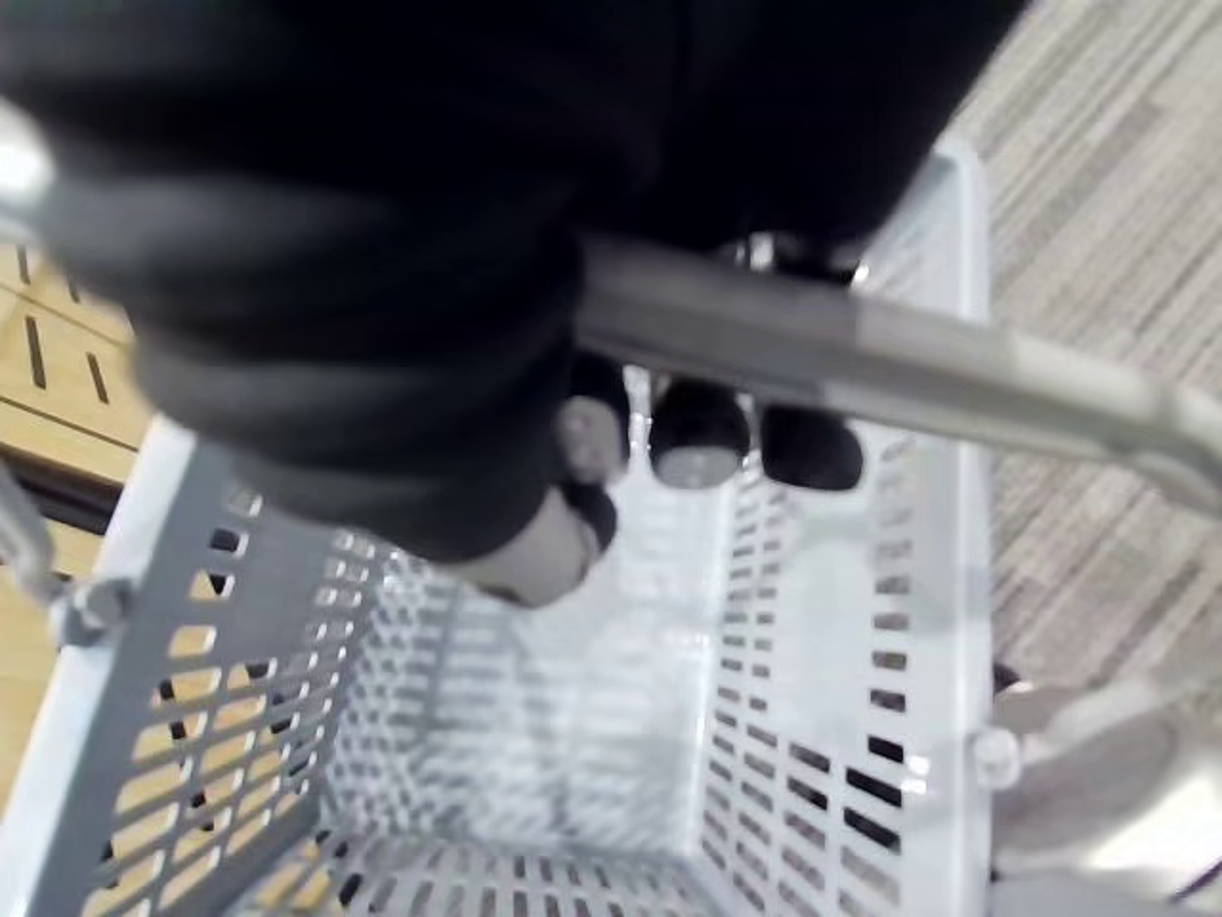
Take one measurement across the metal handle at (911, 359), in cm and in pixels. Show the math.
Physical span ≈ 1.7 cm
Endpoints: (894, 427), (925, 309)
Span in the image = √((925 - 894)² + (427 - 309)²) = 122 px
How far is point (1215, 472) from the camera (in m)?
0.088
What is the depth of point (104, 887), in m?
0.159
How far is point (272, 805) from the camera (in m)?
0.255
